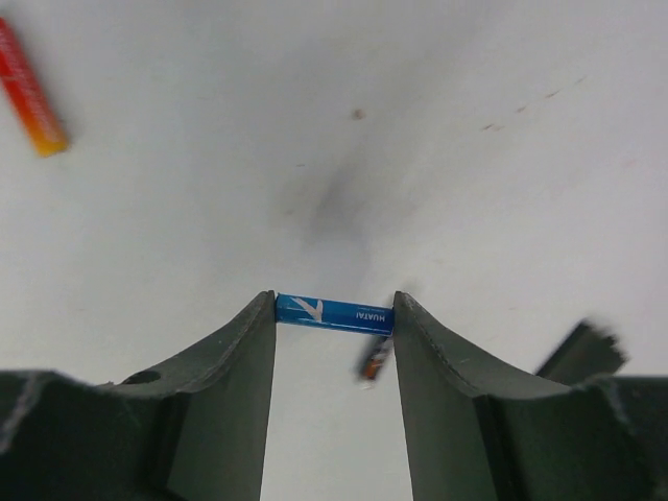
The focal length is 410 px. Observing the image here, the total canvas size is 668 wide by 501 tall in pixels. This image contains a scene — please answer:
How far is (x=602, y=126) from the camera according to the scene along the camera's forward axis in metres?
0.182

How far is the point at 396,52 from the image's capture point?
15.8 cm

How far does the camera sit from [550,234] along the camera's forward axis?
0.193 meters

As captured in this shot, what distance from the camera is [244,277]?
0.563 ft

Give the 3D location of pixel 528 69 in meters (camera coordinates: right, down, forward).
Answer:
(0.080, -0.077, 0.169)

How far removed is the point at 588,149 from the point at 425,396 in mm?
154

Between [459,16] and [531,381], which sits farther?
[459,16]

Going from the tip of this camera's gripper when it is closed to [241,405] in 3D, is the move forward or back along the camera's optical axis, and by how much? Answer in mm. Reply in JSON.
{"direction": "back", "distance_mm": 58}

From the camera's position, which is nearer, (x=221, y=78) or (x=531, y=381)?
(x=531, y=381)

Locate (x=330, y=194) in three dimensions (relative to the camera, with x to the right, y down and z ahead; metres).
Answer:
(-0.003, -0.024, 0.169)

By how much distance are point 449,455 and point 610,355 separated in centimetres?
18.6

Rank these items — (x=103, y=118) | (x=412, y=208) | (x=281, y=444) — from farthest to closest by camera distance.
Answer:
(x=281, y=444)
(x=412, y=208)
(x=103, y=118)

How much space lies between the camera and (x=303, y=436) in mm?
199

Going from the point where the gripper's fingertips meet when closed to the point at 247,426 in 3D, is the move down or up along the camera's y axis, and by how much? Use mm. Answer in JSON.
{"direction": "down", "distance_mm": 25}

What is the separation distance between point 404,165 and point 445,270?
53 millimetres

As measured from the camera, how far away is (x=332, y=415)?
0.651ft

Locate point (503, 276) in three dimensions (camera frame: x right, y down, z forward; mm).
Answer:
(79, 11, 194)

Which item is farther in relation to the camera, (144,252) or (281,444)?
(281,444)

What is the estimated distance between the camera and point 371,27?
0.505ft

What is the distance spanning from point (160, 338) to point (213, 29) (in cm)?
12.3

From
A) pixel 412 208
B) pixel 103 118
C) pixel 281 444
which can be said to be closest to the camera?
pixel 103 118

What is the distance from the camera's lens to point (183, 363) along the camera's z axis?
83mm

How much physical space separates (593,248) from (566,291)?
2.5cm

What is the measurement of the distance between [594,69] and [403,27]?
88 millimetres

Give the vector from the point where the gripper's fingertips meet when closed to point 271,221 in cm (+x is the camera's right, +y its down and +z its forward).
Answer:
(-2.6, -3.0, 1.8)

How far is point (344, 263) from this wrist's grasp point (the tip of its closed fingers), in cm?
3.1

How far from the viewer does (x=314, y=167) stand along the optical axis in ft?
0.540
